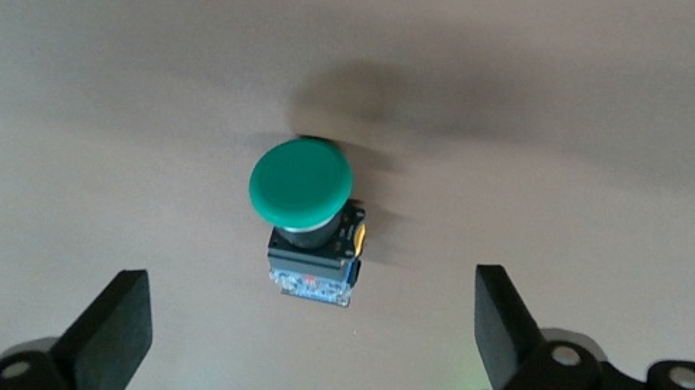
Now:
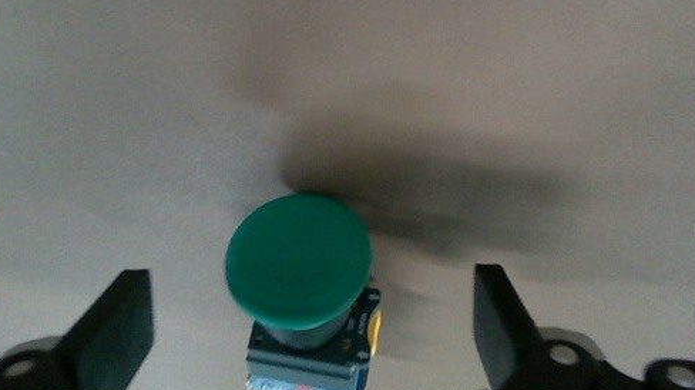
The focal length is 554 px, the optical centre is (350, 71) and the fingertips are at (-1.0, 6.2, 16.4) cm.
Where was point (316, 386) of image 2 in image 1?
[318, 275]
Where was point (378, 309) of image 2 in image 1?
[363, 223]
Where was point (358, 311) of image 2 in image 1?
[347, 223]
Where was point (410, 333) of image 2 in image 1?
[392, 244]
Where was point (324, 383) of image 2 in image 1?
[323, 273]
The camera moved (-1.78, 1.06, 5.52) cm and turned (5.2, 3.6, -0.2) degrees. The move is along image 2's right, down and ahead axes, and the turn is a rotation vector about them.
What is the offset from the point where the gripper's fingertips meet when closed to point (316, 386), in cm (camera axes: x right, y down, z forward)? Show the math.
Match in image 1: (318, 275)
Lens distortion: small
Corrected for the turn = (318, 275) rotated by (-5.2, -3.6, 0.2) degrees = (280, 335)
Parallax in y = 335 - 386 = -51 px
Pixels from centre = 335 - 71 = 264 px
Depth = (focal length * move down - pixels from centre * move ahead) / parallax = (554 * 1.06 - 264 * 5.52) / (-51) = (587.24 - 1457.28) / (-51) = -870.04 / (-51) = 17.1 cm
Right of the camera = (x - centre x) * depth / focal length = (316 - 350) * 17.1 / 554 = -1.0 cm
Down from the camera = (y - centre y) * depth / focal length = (386 - 71) * 17.1 / 554 = 9.7 cm
From the fingertips = (right, down, depth) - fingertips = (-1.0, 9.7, 17.1) - (-1.0, 6.2, 16.4) = (0.0, 3.5, 0.7) cm
Between the fingers? no
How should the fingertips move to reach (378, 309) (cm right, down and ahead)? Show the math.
Match in image 1: (363, 223)
Lens distortion: small
Corrected for the turn = (363, 223) rotated by (-5.2, -3.6, 0.2) degrees = (327, 279)
Parallax in x = 327 - 378 = -51 px
Pixels from centre = 327 - 350 = -23 px
Depth = (focal length * move right - pixels from centre * move ahead) / parallax = (554 * (-1.78) - (-23) * 5.52) / (-51) = (-986.12 - (-126.96)) / (-51) = -859.16 / (-51) = 16.8 cm
Right of the camera = (x - centre x) * depth / focal length = (378 - 350) * 16.8 / 554 = 0.8 cm
Down from the camera = (y - centre y) * depth / focal length = (309 - 71) * 16.8 / 554 = 7.2 cm
From the fingertips = (right, down, depth) - fingertips = (0.8, 7.2, 16.8) - (-1.0, 6.2, 16.4) = (1.8, 1.0, 0.4) cm
Between the fingers? maybe
